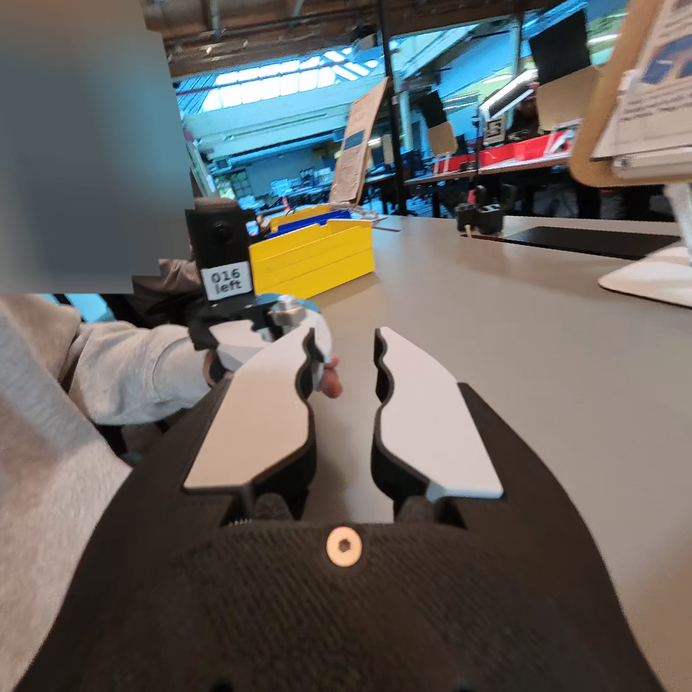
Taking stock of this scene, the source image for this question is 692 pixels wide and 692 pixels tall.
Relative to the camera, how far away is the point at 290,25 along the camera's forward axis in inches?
182.67

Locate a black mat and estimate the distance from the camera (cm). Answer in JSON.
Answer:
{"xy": [584, 239], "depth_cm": 51.3}

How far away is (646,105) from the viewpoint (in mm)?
279

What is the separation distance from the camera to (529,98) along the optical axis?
7.760 ft

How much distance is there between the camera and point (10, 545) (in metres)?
0.183

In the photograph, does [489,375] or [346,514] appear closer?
[346,514]

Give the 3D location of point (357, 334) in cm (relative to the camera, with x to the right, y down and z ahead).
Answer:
(1.7, -1.6, 41.5)

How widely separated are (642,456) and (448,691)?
23.2cm

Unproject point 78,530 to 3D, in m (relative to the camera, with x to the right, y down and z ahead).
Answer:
(-0.195, 0.134, 0.211)

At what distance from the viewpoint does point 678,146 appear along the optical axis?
25.7 cm

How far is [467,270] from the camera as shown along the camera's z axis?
1.722 feet

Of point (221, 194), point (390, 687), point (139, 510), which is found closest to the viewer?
point (390, 687)

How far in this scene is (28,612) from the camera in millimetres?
165

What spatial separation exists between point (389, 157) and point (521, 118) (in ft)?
5.126

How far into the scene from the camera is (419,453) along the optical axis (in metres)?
0.072

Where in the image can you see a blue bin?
(310, 219)

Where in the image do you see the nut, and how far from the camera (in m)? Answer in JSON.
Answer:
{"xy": [286, 314], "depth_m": 0.144}

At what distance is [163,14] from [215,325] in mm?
6329

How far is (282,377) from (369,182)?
468.8cm
